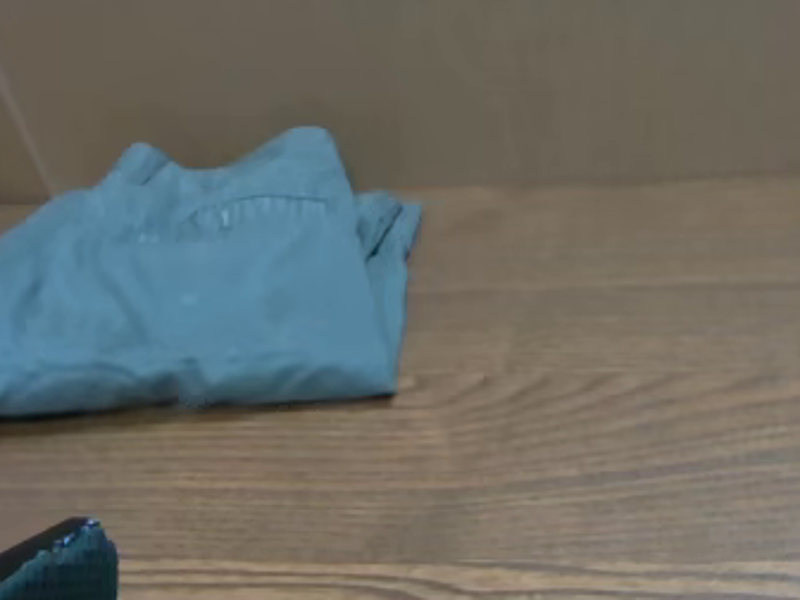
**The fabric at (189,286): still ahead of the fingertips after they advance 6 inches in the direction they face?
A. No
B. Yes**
B

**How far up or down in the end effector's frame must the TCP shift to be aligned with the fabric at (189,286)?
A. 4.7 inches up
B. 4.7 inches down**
B

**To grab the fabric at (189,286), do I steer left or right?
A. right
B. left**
B

